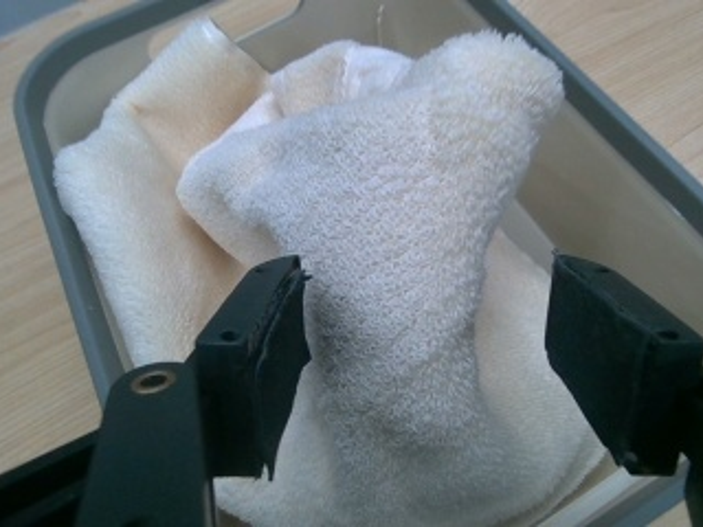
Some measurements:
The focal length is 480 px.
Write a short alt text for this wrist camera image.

A black robot gripper poised over pale, fluffy towels in a plastic tub.

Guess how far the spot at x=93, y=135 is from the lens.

Around 19.9 cm

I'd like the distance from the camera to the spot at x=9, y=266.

Around 28.5 cm

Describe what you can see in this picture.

Between the black jaws of my gripper, soft white and cream towels lie bunched up in a grey-rimmed plastic tub on a light wooden surface.

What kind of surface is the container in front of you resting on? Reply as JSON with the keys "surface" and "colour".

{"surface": "wood-grain surface", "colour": "light brown"}

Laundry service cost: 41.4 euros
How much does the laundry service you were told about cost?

The laundry service costs 41.4 euros.

